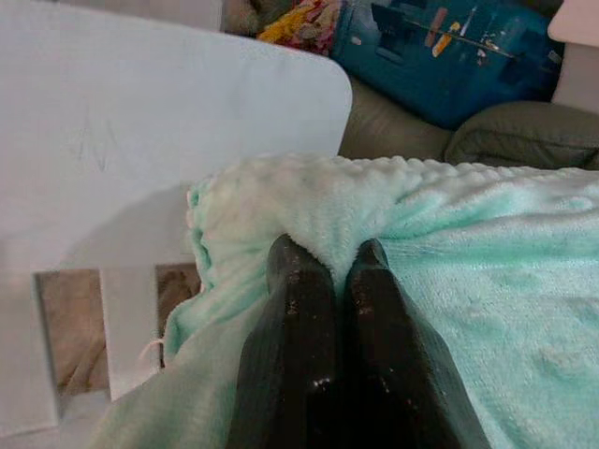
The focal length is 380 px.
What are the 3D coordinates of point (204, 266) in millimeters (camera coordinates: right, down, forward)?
(-36, 16, 142)

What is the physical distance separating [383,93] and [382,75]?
0.045 m

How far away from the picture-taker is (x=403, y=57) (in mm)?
899

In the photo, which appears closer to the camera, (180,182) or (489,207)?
(489,207)

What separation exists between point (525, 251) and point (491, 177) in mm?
39

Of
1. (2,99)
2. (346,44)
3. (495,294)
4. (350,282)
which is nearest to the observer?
(350,282)

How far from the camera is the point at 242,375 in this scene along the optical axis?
65 mm

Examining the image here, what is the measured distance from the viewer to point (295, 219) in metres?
0.094

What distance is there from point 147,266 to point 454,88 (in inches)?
27.93

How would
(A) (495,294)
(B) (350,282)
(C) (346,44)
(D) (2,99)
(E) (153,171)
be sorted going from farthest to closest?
(C) (346,44) → (E) (153,171) → (D) (2,99) → (A) (495,294) → (B) (350,282)

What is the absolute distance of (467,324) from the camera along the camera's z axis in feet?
0.318

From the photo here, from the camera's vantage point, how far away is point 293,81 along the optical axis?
0.991 ft

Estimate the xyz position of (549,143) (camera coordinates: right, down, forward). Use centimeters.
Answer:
(39.1, -12.4, 59.6)

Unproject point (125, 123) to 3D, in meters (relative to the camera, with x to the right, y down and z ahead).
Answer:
(-0.125, -0.070, 0.268)

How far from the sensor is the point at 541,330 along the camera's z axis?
100mm

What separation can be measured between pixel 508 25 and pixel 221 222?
2.541ft

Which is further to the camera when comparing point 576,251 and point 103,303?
point 103,303

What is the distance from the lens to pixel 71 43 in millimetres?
237

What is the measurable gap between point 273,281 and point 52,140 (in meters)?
0.246

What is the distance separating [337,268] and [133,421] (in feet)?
0.165

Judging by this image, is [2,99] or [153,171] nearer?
[2,99]

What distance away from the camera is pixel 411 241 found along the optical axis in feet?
0.358

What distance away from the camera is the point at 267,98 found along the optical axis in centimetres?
30.0
